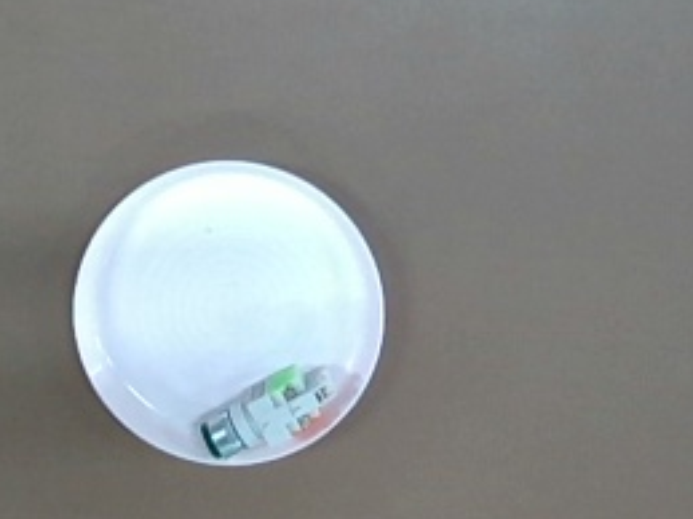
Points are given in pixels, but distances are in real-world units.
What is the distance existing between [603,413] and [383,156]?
8.19 inches

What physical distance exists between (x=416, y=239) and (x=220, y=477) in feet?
0.63

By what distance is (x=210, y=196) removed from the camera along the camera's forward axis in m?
0.61

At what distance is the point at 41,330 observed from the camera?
627mm

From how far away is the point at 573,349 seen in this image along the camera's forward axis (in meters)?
0.64

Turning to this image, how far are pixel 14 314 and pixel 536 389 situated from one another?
0.32 m

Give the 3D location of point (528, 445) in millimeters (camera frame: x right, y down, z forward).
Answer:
(111, 114, 649)

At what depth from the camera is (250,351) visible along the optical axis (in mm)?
632

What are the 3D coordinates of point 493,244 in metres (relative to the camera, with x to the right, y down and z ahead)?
(0.088, -0.010, 0.626)

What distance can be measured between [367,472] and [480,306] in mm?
124

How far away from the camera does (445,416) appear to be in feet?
2.11

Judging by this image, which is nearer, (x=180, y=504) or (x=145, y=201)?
(x=145, y=201)

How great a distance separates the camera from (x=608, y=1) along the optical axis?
0.60m

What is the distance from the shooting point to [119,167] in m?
0.61

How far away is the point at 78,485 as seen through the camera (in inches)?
25.39

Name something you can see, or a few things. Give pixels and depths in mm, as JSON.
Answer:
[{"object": "plate", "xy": [212, 271], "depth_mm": 622}]
